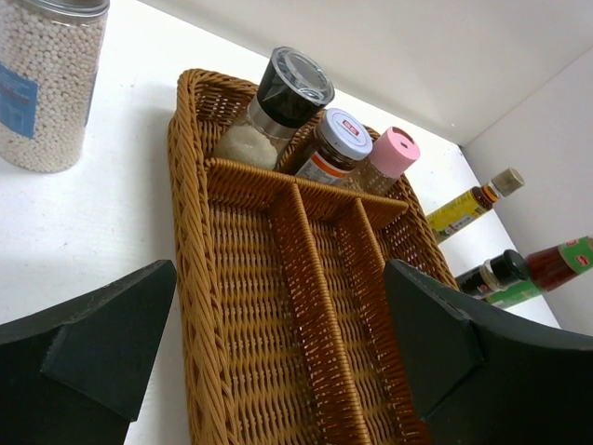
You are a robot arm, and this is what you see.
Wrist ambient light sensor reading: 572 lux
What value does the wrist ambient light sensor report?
572 lux
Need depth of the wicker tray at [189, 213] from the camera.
0.261 m
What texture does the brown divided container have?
It has a woven, wicker-like texture.
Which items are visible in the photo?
A divided basket, several jars and bottles, a clear container of small pale beads or grains, and two dark gripper fingers are visible.
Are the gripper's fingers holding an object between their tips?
No, they are not.
